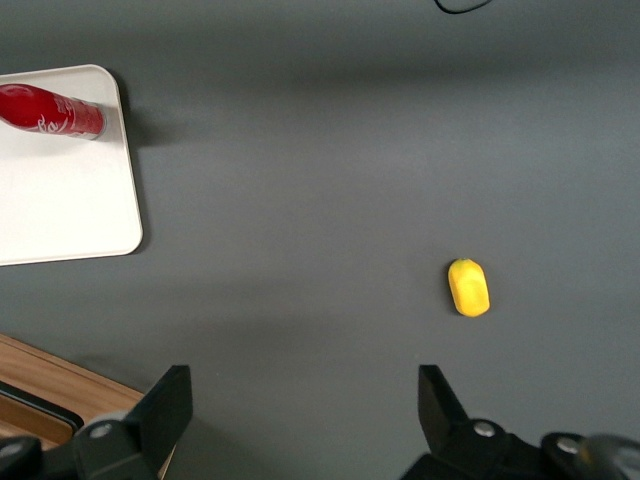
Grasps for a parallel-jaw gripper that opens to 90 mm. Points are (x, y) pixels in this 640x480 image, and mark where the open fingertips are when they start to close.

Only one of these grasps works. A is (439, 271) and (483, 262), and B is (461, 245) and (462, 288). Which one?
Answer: A

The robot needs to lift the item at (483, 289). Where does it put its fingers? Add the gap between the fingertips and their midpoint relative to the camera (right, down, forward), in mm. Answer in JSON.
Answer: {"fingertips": [[443, 292], [487, 280]], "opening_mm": 63, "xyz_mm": [198, 65, 541]}

